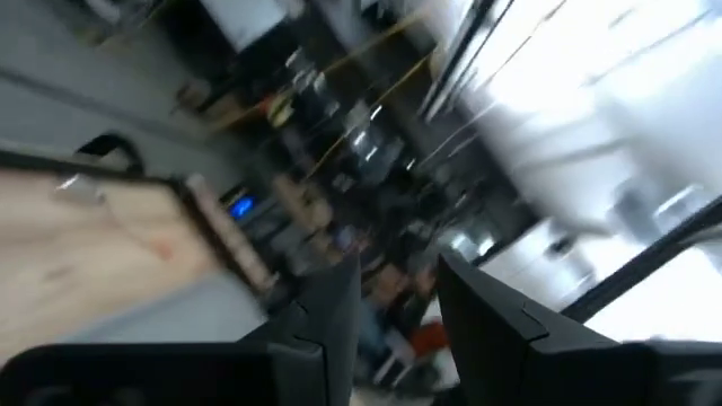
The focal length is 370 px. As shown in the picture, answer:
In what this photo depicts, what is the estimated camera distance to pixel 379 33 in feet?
13.08

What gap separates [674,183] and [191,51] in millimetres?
5141

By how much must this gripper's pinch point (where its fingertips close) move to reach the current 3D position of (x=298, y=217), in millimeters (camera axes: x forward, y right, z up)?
(1989, -388, -40)

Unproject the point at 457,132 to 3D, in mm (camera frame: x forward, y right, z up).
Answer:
(3901, 994, 793)

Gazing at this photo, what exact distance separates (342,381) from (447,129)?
4049 mm

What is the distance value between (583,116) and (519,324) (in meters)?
3.34

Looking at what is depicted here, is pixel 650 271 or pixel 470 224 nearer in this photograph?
pixel 650 271

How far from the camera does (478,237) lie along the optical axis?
3989 millimetres

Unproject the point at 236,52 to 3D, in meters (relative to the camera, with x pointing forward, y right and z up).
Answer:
(4.396, -1.549, 1.868)

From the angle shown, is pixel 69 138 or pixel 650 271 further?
pixel 69 138

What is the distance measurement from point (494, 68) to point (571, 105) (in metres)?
0.73

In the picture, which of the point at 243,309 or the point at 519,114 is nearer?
the point at 243,309

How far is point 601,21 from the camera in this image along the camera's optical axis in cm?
229.4

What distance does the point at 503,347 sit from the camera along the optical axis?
0.07 meters

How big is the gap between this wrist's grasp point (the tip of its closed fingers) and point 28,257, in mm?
463

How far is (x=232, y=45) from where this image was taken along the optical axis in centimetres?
434.0

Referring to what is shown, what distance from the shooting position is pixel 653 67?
7.237 ft

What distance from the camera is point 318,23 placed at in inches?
160.47

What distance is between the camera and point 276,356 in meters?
0.04

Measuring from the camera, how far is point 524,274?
395.9 cm

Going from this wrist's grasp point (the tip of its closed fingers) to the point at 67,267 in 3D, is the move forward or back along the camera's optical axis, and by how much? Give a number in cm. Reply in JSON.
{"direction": "forward", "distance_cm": 31.1}

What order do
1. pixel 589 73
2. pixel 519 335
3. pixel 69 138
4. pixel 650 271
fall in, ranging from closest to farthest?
pixel 519 335 → pixel 650 271 → pixel 69 138 → pixel 589 73

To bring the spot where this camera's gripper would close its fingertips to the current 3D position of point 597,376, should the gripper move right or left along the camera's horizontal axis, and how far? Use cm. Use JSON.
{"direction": "right", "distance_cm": 1.8}

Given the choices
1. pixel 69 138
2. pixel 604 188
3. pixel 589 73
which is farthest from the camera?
pixel 604 188

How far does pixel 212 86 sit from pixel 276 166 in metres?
1.27

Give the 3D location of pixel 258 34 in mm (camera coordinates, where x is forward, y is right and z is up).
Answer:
(4163, -1209, 1976)

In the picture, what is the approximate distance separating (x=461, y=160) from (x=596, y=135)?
1315 millimetres
